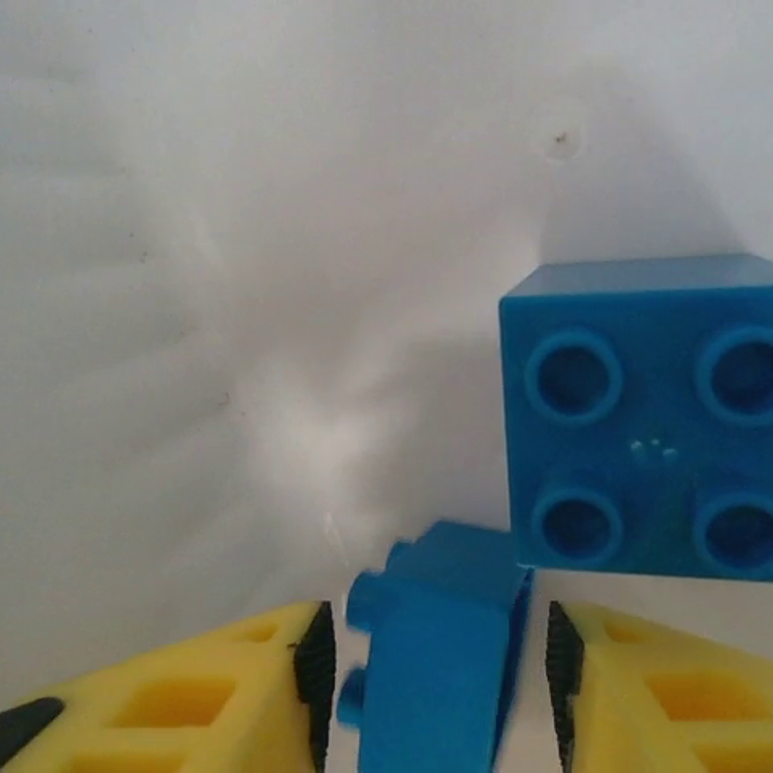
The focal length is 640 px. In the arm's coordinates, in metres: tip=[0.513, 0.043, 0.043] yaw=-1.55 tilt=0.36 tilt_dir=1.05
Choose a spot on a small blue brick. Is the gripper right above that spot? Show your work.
Small blue brick: at (430, 678)
Going straight down, the gripper lands at: (442, 632)
Gap right in the picture ≈ -0.001 m
Gap up in the picture ≈ -0.005 m
Picture right, in the arm's axes = (cos(yaw), sin(yaw)) = (cos(-1.55), sin(-1.55)) = (0.021, -1.000)
Picture up, in the arm's axes = (-sin(yaw), cos(yaw)) = (1.000, 0.021)
Move = gap right · picture right + gap up · picture up = -0.001 · (0.021, -1.000) + (-0.005) · (1.000, 0.021) = (-0.005, 0.001) m
Target = tip + move = (0.513, 0.043) + (-0.005, 0.001) = (0.508, 0.044) m
Distance to move = √((-0.005)² + 0.001²) = 0.005 m
Lined up (within 0.02 m)? 0.005 < 0.02, so yes
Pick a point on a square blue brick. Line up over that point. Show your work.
Square blue brick: at (664, 421)
Going straight down, the gripper lands at: (442, 632)
Gap right in the picture ≈ 0.027 m
Gap up in the picture ≈ 0.039 m
Picture right, in the arm's axes = (cos(yaw), sin(yaw)) = (cos(-1.55), sin(-1.55)) = (0.021, -1.000)
Picture up, in the arm's axes = (-sin(yaw), cos(yaw)) = (1.000, 0.021)
Move = gap right · picture right + gap up · picture up = 0.027 · (0.021, -1.000) + 0.039 · (1.000, 0.021) = (0.040, -0.026) m
Target = tip + move = (0.513, 0.043) + (0.040, -0.026) = (0.553, 0.017) m
Distance to move = √(0.040² + (-0.026)²) = 0.048 m
Lined up before moving (within 0.02 m)? 0.048 ≥ 0.02, so no
